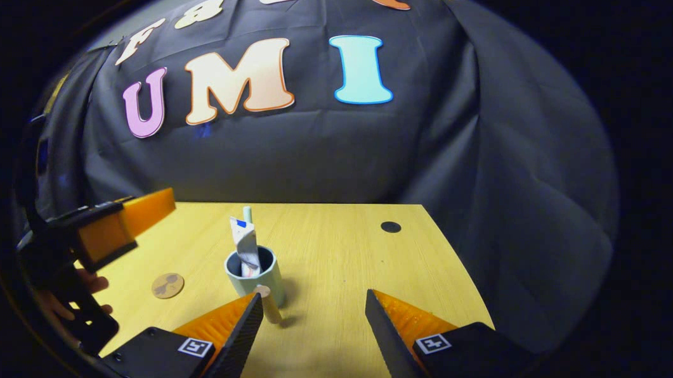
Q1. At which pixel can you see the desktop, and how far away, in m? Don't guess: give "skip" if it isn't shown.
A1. (342, 261), 0.39 m

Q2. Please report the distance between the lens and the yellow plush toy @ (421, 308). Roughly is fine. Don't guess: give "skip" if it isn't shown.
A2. skip

